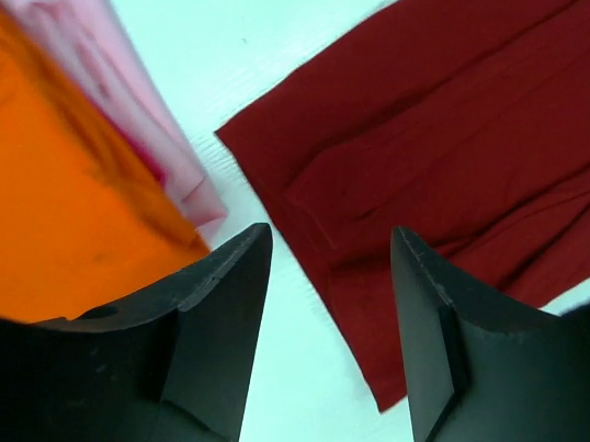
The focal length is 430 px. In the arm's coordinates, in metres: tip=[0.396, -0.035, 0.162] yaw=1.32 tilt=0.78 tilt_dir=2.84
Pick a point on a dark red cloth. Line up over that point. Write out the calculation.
Dark red cloth: at (510, 115)
Where the gripper would land: (328, 195)
Offset right in the image ≈ 0.118 m
Offset up in the image ≈ 0.049 m
Image right, in the arm's axes = (cos(yaw), sin(yaw)) = (cos(1.32), sin(1.32)) = (0.248, 0.969)
Image up, in the arm's axes = (-sin(yaw), cos(yaw)) = (-0.969, 0.248)
Move = offset right × image right + offset up × image up = 0.118 × (0.248, 0.969) + 0.049 × (-0.969, 0.248) = (-0.018, 0.126) m
New position = tip + move = (0.396, -0.035) + (-0.018, 0.126) = (0.378, 0.091) m
Length of the move = √((-0.018)² + 0.126²) = 0.127 m
Already lined up (within 0.02 m)? 0.127 ≥ 0.02, so no
